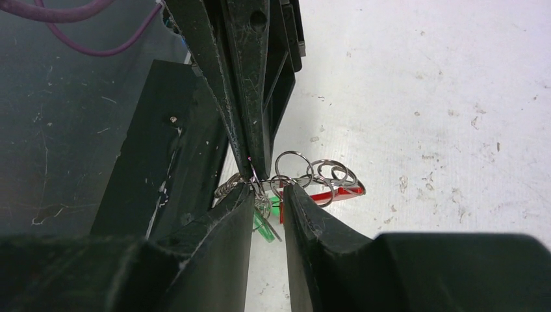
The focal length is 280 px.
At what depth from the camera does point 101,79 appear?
1.316 ft

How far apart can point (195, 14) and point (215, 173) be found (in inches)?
9.67

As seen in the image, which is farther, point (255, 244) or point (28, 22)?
point (28, 22)

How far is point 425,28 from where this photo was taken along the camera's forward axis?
16.63 inches

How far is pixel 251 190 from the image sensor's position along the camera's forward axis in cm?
14.4

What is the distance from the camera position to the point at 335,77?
0.398 m

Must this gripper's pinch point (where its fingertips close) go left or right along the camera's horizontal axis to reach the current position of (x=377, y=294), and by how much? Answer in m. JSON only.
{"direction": "right", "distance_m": 0.016}

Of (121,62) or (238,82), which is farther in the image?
(121,62)

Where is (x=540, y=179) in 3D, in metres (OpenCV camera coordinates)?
(0.335, 0.030, 0.350)

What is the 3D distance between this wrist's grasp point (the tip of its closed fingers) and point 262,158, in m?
0.017

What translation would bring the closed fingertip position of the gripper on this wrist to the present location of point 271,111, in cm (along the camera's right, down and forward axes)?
(0.2, -4.5, 2.5)

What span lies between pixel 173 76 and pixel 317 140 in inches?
8.72

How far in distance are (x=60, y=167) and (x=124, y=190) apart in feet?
0.310

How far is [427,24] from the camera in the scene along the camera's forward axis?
0.425 metres

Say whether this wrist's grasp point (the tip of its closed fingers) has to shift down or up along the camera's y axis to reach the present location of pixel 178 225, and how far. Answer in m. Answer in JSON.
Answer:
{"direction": "down", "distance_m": 0.065}

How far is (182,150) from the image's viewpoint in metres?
0.366

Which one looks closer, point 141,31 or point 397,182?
point 397,182

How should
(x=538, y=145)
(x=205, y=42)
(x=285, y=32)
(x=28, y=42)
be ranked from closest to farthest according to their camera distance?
(x=205, y=42), (x=285, y=32), (x=538, y=145), (x=28, y=42)

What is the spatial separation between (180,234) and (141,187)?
305 millimetres

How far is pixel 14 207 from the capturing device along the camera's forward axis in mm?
346

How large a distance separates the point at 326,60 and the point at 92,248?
0.413m

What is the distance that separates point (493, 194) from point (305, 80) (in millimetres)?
280

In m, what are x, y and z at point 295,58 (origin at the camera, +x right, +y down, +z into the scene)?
(0.015, -0.064, 0.185)

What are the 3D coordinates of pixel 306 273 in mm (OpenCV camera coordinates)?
(9, 31, 74)

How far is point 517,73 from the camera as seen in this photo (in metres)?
0.397

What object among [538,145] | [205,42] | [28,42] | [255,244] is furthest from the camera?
[28,42]

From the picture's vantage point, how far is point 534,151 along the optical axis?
361 millimetres
